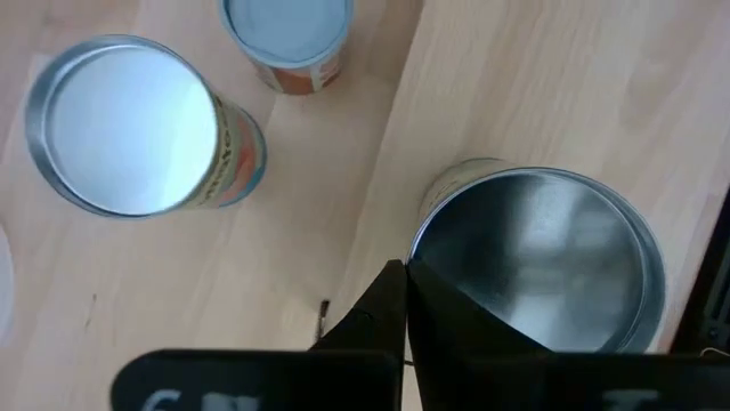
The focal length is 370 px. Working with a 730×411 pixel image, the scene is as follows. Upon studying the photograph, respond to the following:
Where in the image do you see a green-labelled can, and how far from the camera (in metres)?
(536,263), 0.128 metres

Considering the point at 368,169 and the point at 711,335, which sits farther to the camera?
the point at 711,335

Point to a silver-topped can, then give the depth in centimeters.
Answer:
(126,126), 13.8 centimeters

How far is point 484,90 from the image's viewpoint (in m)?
0.201

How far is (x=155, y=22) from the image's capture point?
0.223 m

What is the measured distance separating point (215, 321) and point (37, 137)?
0.477 ft

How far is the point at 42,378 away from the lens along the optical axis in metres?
0.229

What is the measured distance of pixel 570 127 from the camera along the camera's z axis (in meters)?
0.206

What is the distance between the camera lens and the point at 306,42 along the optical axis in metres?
0.182

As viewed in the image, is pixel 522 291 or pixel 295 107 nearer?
pixel 522 291

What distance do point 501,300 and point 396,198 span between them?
8.6 centimetres

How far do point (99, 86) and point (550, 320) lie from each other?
18.4cm

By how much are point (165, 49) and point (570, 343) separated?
0.180m

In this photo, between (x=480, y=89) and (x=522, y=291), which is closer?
(x=522, y=291)

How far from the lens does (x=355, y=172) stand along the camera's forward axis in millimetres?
241

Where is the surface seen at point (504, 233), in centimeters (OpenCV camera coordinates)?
(4.7, 0.8, 12.7)

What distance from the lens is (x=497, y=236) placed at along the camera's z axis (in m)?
0.127

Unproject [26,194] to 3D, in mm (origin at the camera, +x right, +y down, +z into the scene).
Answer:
(-207, -9, 222)

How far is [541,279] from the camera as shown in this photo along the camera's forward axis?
0.423ft
